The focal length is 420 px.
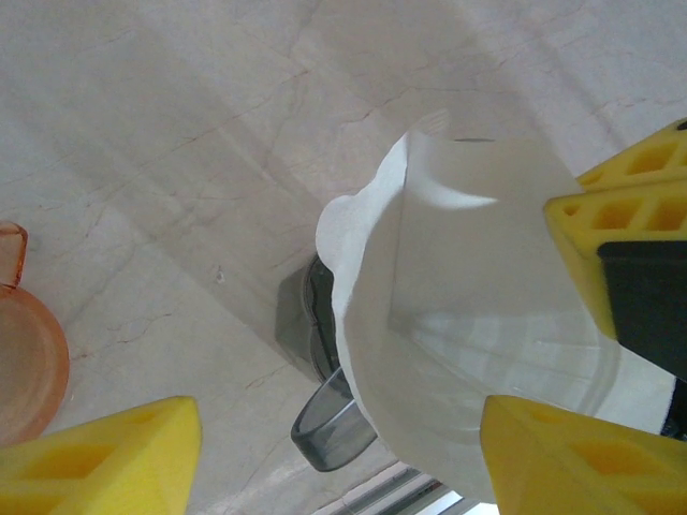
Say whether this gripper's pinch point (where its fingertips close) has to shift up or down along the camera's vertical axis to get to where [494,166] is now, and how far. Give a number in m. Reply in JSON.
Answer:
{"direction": "up", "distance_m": 0.062}

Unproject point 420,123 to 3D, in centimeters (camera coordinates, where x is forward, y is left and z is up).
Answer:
(32.7, -6.5, 10.5)

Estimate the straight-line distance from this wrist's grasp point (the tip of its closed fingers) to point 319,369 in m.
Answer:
0.184

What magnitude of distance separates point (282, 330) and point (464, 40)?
281 mm

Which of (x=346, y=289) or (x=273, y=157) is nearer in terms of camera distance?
(x=346, y=289)

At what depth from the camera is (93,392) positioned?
241 millimetres

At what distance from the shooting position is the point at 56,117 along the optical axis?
0.831 ft

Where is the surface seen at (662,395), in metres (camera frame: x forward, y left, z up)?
(0.136, -0.106, -0.045)

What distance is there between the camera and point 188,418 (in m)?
0.086

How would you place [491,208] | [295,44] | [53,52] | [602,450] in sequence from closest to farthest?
[602,450]
[491,208]
[53,52]
[295,44]

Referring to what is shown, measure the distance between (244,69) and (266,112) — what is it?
3.4cm

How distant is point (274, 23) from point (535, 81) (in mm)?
229

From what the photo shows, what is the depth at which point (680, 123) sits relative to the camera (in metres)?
0.108

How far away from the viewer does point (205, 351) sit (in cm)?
26.1

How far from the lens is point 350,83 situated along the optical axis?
314 millimetres

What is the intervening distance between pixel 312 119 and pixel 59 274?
0.623 ft

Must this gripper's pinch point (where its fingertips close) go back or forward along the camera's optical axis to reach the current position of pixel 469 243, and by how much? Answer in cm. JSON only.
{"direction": "forward", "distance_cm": 5.3}

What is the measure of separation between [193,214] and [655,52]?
0.471 metres

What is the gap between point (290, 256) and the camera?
28.4 centimetres

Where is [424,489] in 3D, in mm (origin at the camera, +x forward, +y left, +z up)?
(292, -61, -161)

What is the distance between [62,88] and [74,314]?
0.139 metres

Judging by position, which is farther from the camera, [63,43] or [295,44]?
[295,44]

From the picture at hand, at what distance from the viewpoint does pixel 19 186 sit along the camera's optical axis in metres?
0.243

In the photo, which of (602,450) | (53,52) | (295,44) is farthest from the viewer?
(295,44)

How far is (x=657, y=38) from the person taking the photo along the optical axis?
16.59 inches

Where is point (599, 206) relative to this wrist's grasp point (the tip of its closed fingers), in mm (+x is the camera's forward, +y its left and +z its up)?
(15, -67, 49)

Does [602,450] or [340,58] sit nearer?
[602,450]
